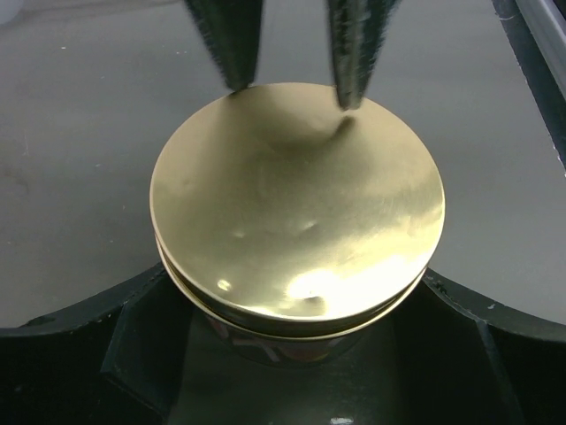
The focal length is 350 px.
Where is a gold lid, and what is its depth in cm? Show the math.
Location: (296, 204)
Opposite edges: (156, 161), (429, 258)
Apparent size = sqrt((429 - 156)^2 + (258 - 161)^2) = 290 px
Physical size: about 7.6 cm
Depth = focal length * physical size / apparent size = 350 * 7.6 / 290 = 9.2 cm
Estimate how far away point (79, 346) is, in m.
0.067
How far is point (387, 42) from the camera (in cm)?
25.5
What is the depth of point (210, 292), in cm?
7.7
